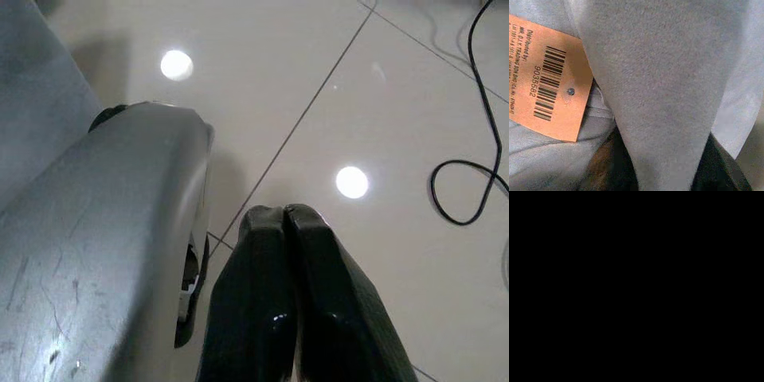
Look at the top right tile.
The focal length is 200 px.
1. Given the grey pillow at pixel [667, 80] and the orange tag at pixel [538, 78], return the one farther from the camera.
orange tag
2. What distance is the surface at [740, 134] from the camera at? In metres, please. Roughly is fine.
0.13
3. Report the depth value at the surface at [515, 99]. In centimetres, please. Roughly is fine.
9
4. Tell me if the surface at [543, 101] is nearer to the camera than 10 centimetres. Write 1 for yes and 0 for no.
1
